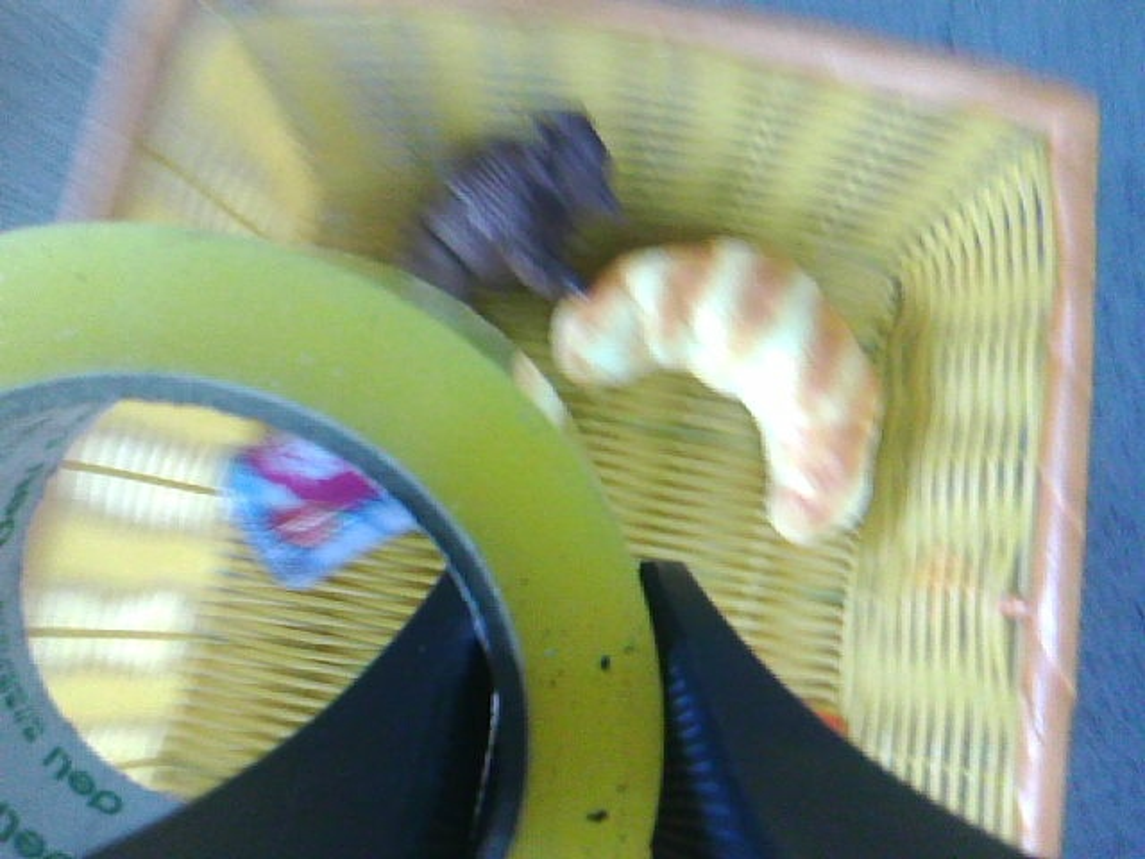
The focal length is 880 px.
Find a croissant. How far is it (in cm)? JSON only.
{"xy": [721, 312], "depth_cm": 28.2}
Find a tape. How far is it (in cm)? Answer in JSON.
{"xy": [319, 348], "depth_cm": 8.8}
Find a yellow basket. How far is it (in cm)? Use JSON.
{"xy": [924, 179], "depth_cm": 29.6}
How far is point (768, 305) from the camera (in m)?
0.281
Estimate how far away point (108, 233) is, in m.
0.086
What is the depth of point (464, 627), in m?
0.092
